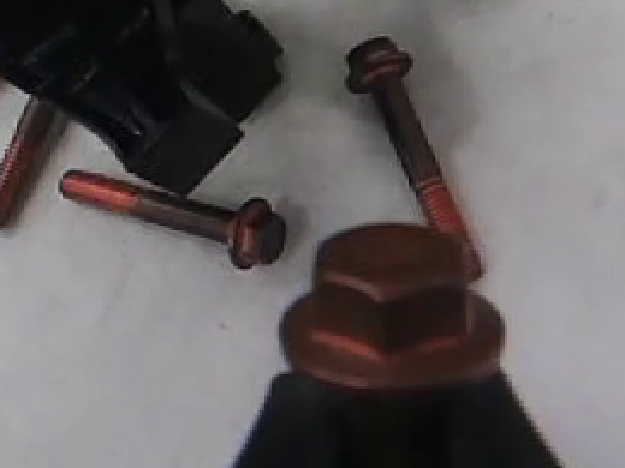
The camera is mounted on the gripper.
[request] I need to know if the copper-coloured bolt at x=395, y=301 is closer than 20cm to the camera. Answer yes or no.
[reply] yes
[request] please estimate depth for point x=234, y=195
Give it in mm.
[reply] 348mm
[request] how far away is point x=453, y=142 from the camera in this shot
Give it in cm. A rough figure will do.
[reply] 33cm
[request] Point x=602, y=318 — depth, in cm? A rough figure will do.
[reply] 31cm
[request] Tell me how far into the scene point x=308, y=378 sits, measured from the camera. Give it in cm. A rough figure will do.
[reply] 10cm
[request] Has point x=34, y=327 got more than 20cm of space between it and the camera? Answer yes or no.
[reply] yes
